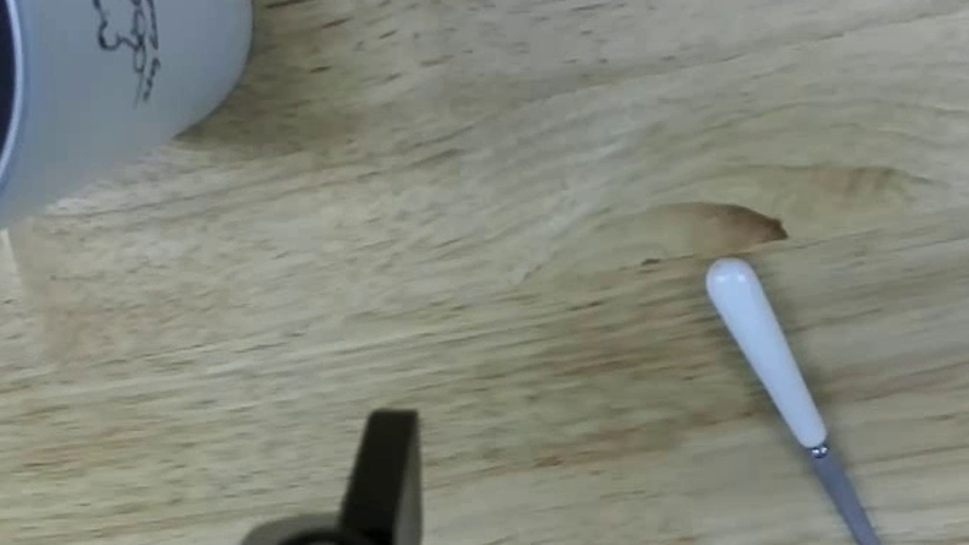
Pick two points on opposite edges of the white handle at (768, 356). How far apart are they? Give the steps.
Actual size ≈ 6.1 cm
Opposite edges: (720, 260), (814, 447)
Apparent size = sqrt((814 - 720)^2 + (447 - 260)^2) = 209 px
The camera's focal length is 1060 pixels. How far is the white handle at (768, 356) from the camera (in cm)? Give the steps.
Distance = focal length * actual size / apparent size = 1060 * 6.1 / 209 = 30.9 cm
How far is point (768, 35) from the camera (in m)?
0.274
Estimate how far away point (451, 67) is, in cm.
28.6
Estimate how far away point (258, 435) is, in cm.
32.8
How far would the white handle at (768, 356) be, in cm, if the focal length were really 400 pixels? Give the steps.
Distance = focal length * actual size / apparent size = 400 * 6.1 / 209 = 11.7 cm
